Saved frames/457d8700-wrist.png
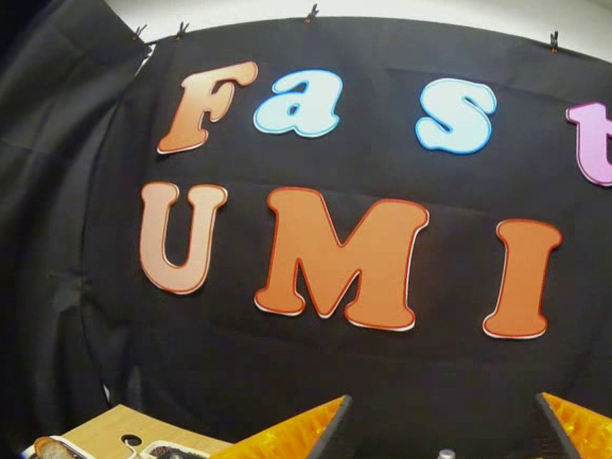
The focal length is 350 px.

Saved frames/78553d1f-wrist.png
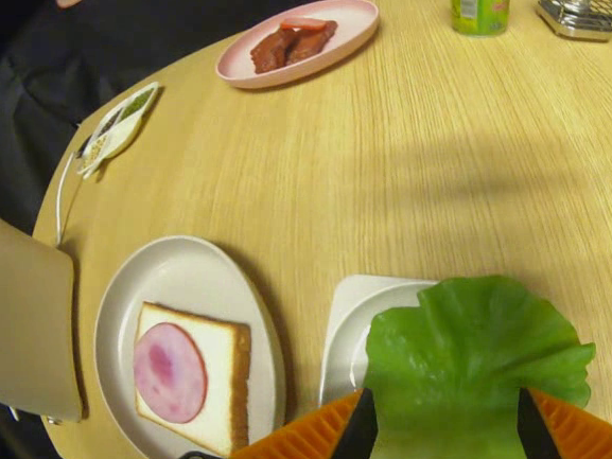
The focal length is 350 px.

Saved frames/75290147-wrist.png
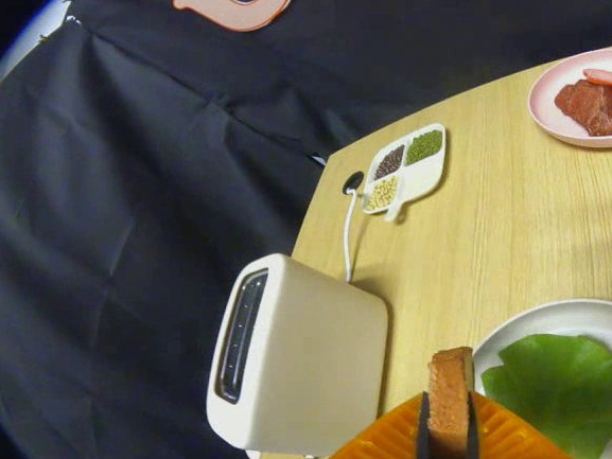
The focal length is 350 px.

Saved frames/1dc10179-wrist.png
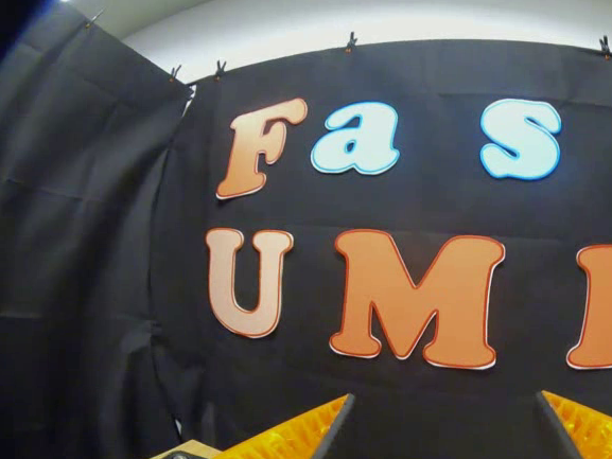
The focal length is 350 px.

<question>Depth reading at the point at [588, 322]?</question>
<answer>Estimated at 472 millimeters.</answer>
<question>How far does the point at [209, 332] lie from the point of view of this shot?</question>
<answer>Approximately 949 millimeters.</answer>
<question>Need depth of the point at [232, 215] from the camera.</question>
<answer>969 millimeters or so.</answer>
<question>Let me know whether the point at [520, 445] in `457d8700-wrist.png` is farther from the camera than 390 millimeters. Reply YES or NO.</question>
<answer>YES</answer>
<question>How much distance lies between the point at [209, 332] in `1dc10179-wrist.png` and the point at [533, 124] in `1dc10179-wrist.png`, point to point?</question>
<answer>Somewhere around 1050 millimeters.</answer>
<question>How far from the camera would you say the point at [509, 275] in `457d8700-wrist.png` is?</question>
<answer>I'd estimate 625 millimeters.</answer>
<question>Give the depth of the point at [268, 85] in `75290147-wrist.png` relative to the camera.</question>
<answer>859 millimeters.</answer>
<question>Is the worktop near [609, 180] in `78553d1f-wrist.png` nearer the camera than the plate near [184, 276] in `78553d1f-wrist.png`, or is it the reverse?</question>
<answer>The worktop is closer to the camera.</answer>
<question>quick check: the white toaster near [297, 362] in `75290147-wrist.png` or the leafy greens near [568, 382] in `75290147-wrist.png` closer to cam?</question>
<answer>Going with the leafy greens.</answer>
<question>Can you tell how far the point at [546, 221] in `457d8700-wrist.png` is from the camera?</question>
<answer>That's 626 millimeters.</answer>
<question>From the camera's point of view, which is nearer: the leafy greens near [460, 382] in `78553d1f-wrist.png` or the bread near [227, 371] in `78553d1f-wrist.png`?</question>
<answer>Should be the leafy greens.</answer>
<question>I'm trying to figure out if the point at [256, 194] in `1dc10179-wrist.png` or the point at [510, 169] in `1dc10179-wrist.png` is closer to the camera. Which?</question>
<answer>The point at [510, 169] in `1dc10179-wrist.png` sits closer.</answer>
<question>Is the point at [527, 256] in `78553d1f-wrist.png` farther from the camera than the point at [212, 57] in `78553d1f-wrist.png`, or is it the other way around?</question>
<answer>The point at [212, 57] in `78553d1f-wrist.png`, by depth.</answer>
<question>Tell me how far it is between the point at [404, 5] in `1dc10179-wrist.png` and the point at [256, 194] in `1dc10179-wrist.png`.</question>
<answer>roughly 971 millimeters</answer>
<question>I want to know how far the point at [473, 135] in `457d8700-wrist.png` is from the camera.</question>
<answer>720 millimeters.</answer>
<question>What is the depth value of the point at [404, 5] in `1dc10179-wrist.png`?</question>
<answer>The camera is 1038 millimeters from the point at [404, 5] in `1dc10179-wrist.png`.</answer>
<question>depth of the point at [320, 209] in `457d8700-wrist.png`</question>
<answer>About 756 millimeters from the camera.</answer>
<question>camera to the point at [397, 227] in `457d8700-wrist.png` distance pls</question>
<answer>Around 703 millimeters.</answer>
